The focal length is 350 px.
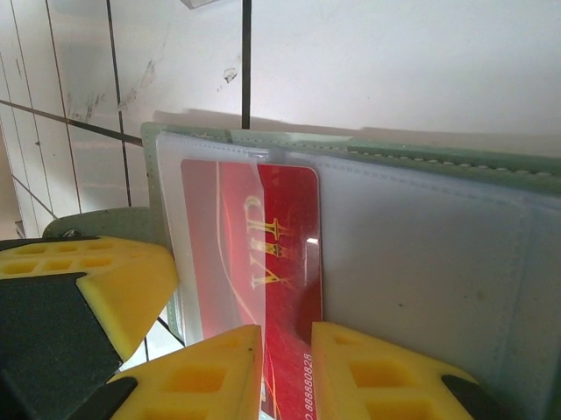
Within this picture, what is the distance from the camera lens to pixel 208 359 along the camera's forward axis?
7.1 centimetres

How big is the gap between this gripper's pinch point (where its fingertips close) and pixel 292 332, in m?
0.004

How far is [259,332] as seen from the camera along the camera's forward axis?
86mm

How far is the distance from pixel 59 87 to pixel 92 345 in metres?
0.20

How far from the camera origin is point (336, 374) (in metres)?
0.07

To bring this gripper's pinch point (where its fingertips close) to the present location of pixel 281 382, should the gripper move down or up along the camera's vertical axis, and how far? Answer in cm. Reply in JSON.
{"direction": "down", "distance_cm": 1.7}

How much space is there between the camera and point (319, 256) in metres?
0.09

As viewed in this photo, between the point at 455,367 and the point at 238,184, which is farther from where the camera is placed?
the point at 238,184

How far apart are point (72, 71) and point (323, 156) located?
0.21 m

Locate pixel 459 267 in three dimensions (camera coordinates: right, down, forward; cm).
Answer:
(3.4, 1.0, 6.4)

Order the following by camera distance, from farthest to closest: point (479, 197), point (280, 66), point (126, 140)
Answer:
point (126, 140)
point (280, 66)
point (479, 197)

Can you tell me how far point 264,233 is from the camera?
0.10m

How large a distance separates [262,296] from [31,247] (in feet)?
0.33

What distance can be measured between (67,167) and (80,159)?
36 mm

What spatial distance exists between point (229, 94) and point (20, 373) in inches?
4.32

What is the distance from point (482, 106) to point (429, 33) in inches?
0.68

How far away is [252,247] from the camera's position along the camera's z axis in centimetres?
10.1

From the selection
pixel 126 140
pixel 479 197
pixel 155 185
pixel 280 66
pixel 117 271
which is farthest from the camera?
pixel 126 140

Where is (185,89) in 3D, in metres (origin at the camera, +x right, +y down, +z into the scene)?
(-0.035, -0.046, 0.128)

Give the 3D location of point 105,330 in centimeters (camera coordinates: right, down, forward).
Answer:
(-5.9, 3.9, 11.6)

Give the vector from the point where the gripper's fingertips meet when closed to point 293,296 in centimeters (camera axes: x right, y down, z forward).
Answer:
(0.1, -1.2, 0.1)

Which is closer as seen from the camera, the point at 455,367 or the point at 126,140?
the point at 455,367

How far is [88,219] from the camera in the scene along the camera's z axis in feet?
0.51

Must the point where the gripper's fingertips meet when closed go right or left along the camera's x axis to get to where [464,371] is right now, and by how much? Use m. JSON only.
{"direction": "right", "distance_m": 0.034}

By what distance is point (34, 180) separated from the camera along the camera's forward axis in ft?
1.23

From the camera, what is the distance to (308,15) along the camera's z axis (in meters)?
0.08

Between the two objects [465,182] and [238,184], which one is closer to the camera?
[465,182]
